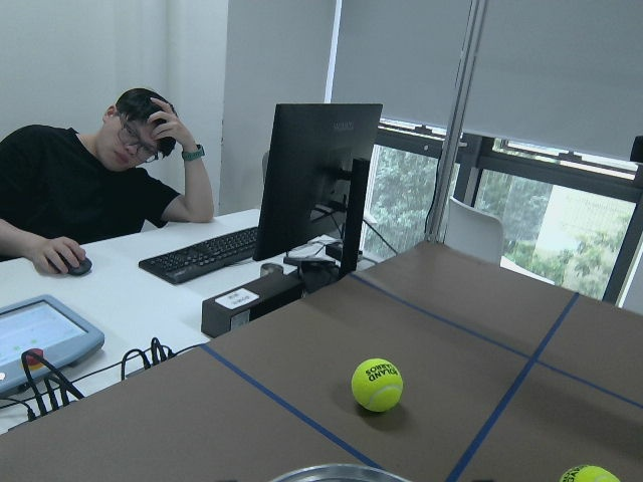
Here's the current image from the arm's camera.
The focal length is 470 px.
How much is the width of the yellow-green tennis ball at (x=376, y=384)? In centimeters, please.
roughly 6.9 centimeters
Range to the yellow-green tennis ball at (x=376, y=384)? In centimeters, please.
62.7 centimeters from the camera.
